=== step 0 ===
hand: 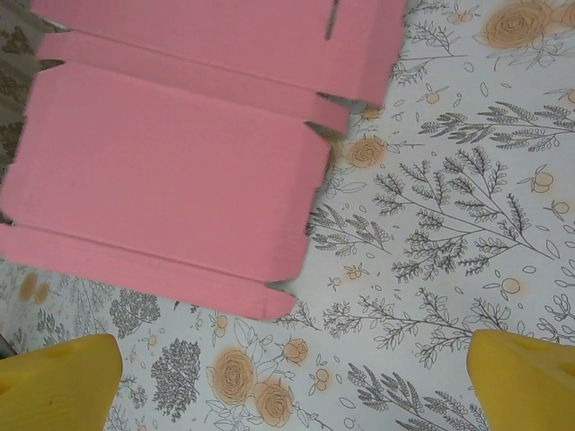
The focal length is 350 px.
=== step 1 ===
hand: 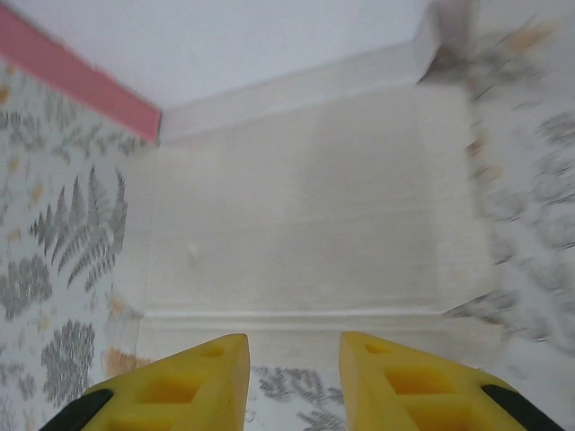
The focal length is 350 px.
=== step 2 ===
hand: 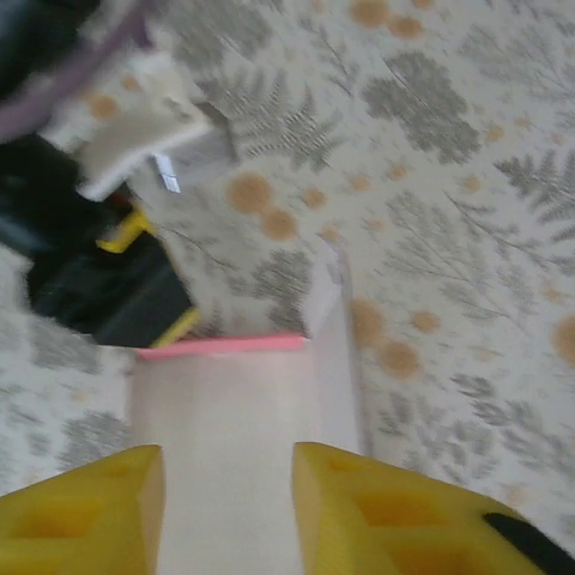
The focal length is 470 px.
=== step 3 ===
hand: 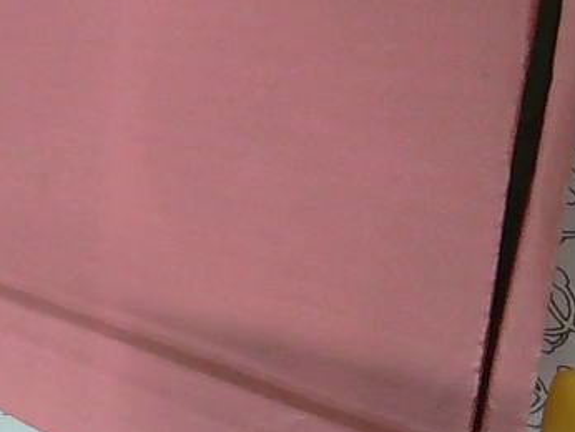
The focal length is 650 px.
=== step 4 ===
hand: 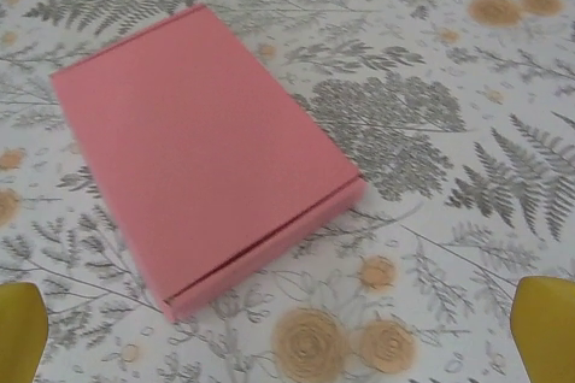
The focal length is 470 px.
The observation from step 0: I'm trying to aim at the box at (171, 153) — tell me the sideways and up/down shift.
3.5 in left, 0.1 in up.
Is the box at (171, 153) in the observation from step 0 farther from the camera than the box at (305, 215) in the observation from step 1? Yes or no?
Yes.
